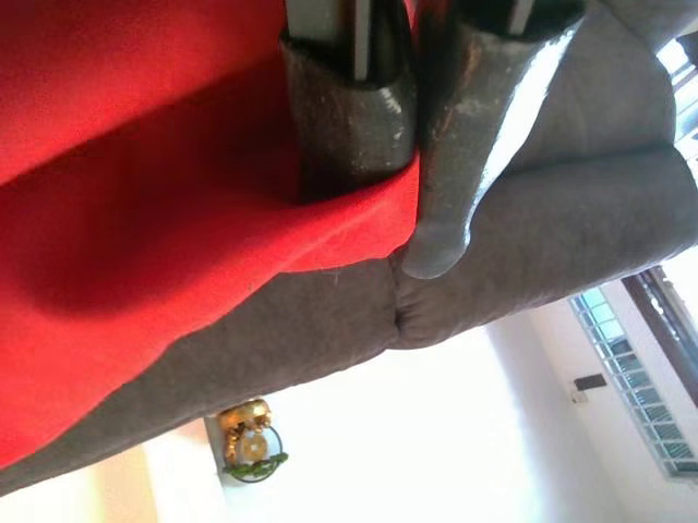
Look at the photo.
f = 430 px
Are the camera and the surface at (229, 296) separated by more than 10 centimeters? No
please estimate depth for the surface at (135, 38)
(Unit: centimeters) 6.0 centimeters
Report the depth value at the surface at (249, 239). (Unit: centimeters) 5.8 centimeters
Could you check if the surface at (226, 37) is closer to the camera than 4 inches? Yes
